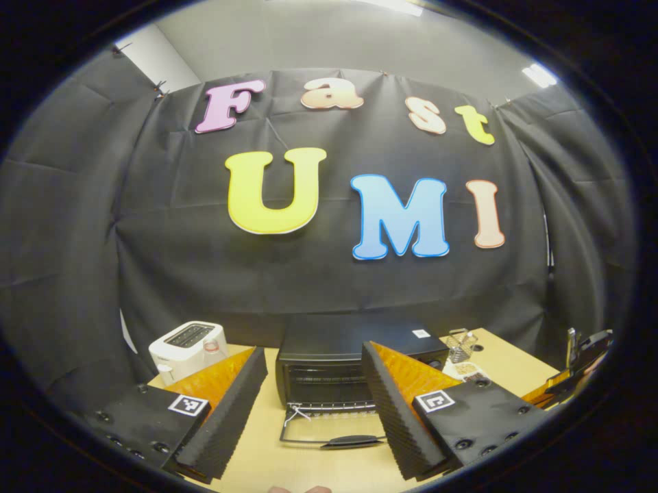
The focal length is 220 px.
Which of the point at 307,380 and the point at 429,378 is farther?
the point at 307,380

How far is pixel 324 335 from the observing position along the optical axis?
1.482 ft

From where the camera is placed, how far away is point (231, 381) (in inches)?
3.45

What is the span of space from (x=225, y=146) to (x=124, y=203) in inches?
19.39

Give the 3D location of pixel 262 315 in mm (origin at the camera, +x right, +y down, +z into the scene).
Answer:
(-223, 266, 684)

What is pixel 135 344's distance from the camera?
0.600m

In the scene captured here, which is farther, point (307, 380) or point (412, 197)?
point (412, 197)

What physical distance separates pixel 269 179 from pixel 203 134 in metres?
0.377

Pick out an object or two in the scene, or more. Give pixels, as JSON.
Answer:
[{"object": "pale wooden table", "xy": [307, 469]}]

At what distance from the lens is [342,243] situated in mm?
701

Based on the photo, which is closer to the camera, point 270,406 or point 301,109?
point 270,406

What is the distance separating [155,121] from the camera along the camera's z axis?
0.599 meters

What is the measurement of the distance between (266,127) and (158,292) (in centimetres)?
83.2

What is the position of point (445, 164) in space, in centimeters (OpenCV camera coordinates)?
(48.0, -37.5, 74.4)

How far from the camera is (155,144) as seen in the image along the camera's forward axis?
60.5cm

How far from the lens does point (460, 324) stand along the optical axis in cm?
74.7

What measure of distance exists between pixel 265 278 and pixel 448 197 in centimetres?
74.2

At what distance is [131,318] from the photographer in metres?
0.595
